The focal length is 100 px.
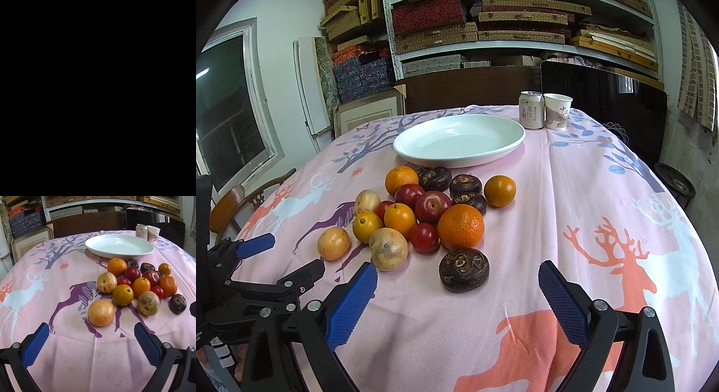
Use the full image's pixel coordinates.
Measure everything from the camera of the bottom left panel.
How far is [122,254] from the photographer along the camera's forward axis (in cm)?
25.4

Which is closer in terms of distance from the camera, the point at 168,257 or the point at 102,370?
the point at 102,370

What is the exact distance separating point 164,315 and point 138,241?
35.4 centimetres

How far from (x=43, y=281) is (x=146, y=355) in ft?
0.91

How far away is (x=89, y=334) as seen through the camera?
150mm

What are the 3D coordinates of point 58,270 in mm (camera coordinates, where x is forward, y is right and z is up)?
(288, -117, 71)

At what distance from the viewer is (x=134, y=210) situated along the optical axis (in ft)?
7.01

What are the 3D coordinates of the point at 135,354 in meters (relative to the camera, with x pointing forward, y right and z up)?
(0.121, 0.054, -0.084)

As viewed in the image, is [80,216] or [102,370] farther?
[80,216]

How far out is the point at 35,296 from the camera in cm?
21.3

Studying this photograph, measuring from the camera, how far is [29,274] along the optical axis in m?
0.28

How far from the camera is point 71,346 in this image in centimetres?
13.5

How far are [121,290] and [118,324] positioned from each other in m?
0.06

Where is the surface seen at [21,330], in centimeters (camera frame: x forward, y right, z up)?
(14.6, -14.2, -6.8)

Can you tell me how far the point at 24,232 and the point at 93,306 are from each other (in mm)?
1554

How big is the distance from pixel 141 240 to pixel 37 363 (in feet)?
1.68

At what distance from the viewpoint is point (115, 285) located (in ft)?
0.63

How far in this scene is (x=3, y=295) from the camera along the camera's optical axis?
210 millimetres

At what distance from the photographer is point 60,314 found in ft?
0.58

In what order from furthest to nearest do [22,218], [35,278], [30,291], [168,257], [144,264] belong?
[22,218] → [168,257] → [35,278] → [144,264] → [30,291]

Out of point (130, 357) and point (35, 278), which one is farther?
point (35, 278)

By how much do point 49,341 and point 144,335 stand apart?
138 millimetres

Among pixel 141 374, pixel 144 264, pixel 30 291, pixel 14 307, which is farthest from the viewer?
pixel 144 264
